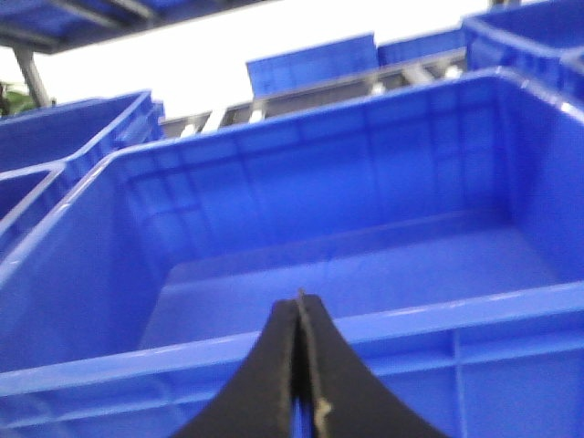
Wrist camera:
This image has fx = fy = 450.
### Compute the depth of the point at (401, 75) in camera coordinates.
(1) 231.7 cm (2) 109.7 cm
2

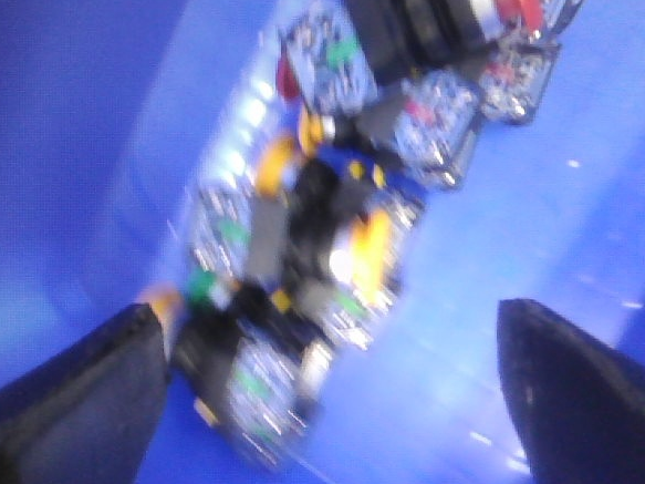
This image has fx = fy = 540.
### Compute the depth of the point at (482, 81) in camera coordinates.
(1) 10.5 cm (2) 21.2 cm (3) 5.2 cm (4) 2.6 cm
2

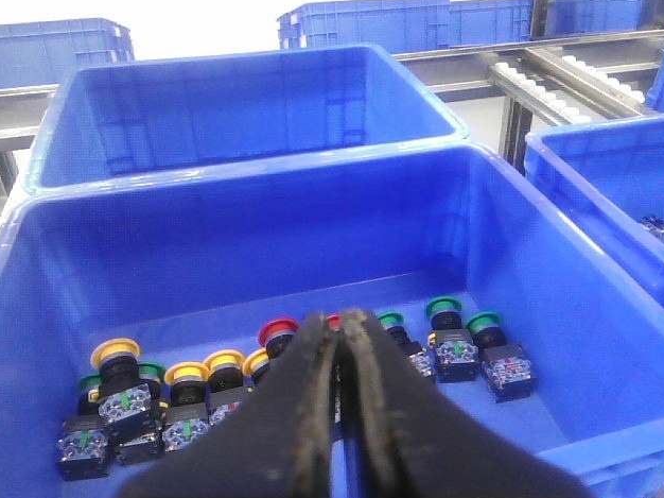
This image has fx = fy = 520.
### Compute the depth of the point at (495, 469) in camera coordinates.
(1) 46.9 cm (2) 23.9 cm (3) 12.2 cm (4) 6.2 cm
4

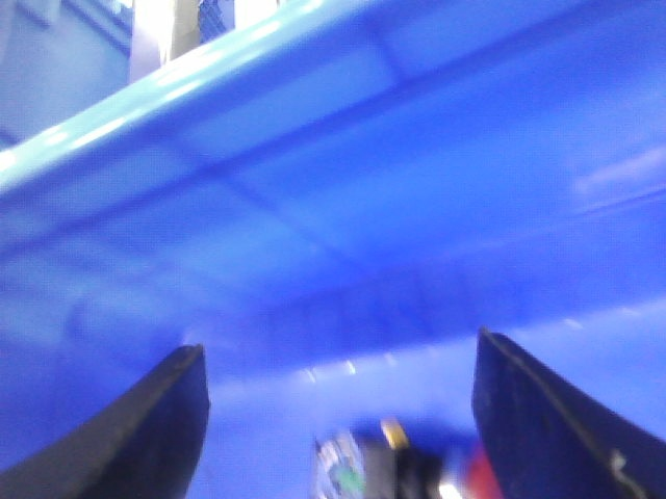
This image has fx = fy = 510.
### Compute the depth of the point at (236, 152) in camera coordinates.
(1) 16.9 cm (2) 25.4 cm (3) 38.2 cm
1

